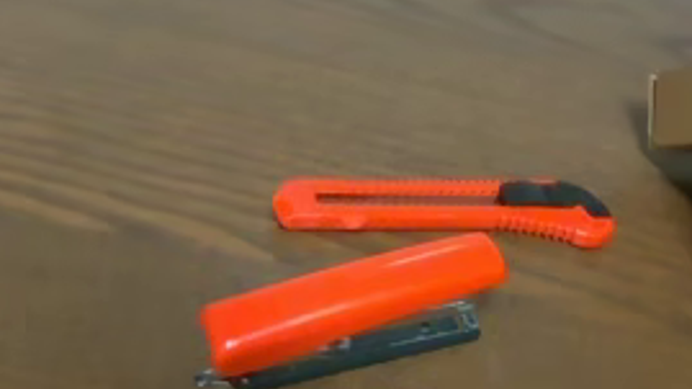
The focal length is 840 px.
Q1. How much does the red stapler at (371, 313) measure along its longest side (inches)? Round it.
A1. 4

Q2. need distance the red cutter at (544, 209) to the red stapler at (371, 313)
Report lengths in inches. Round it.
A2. 5

